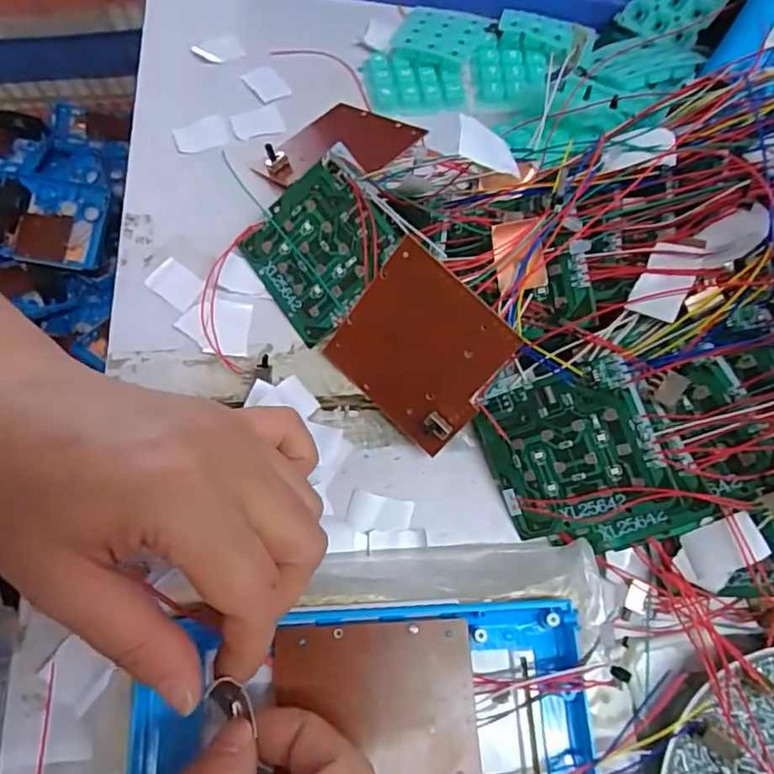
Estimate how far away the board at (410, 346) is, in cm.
26.8
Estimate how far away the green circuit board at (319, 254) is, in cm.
29.6
